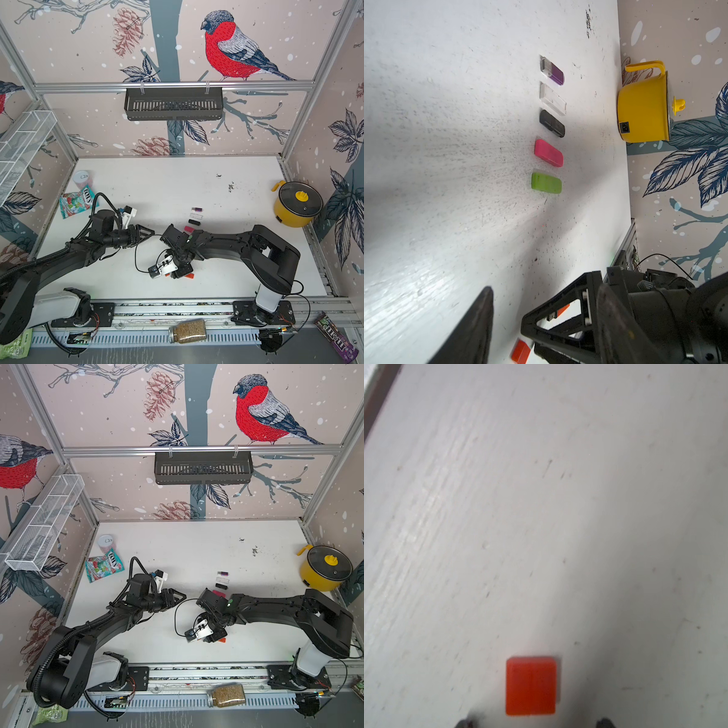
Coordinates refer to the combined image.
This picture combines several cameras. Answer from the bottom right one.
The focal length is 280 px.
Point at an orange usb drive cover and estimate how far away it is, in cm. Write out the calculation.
Location: (530, 686)
Edges: (505, 686), (557, 686)
Apparent size = 557 - 505 = 52 px
Real size ≈ 1.8 cm
Depth = focal length * real size / apparent size = 280 * 1.8 / 52 = 9.7 cm
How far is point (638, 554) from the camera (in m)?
0.104
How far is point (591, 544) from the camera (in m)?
0.101
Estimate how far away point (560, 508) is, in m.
0.100
